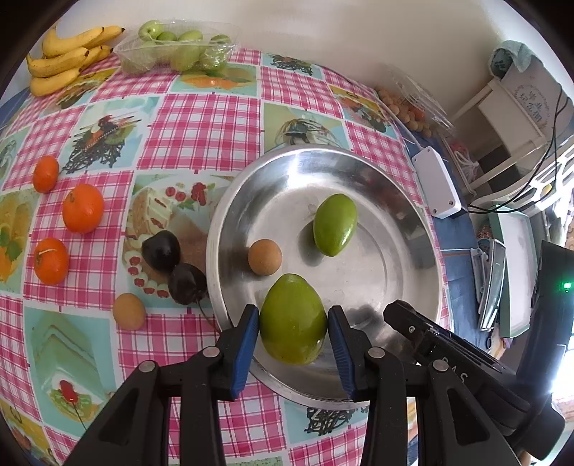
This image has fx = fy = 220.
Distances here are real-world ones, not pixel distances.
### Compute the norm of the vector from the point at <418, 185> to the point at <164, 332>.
roughly 37.9 cm

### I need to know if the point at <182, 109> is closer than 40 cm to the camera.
yes

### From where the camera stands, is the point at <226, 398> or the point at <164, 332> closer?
That would be the point at <226, 398>.

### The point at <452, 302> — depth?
That's 25.4 cm.

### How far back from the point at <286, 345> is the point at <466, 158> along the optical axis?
About 30.6 cm further away.

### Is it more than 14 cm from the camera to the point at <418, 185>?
yes

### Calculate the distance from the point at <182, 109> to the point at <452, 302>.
43.6 cm

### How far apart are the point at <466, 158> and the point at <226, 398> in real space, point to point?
Estimated: 68.4 cm.

